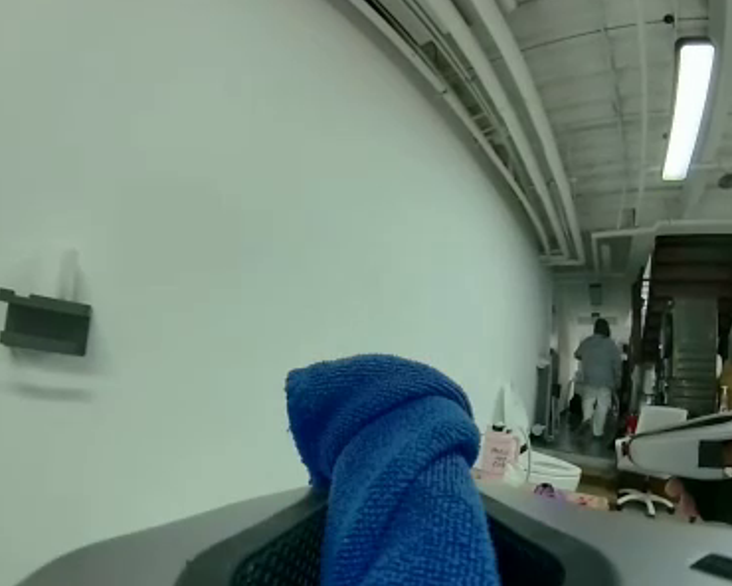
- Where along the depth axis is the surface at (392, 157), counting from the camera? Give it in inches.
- 45.0 inches
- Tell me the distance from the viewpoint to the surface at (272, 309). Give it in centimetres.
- 73.1 centimetres
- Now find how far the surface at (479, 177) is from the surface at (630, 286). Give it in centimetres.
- 303.1 centimetres
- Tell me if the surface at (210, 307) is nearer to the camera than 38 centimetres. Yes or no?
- no
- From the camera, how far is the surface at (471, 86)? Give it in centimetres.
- 139.3 centimetres
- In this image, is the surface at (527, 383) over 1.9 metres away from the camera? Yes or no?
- yes
